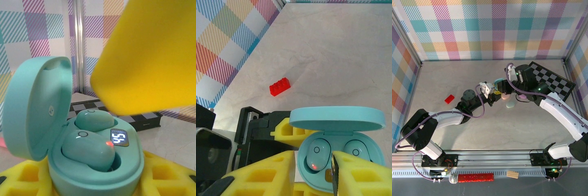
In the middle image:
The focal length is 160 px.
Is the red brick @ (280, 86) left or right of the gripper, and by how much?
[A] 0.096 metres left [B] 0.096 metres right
A
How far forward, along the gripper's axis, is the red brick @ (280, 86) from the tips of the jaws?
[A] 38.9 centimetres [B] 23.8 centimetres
A
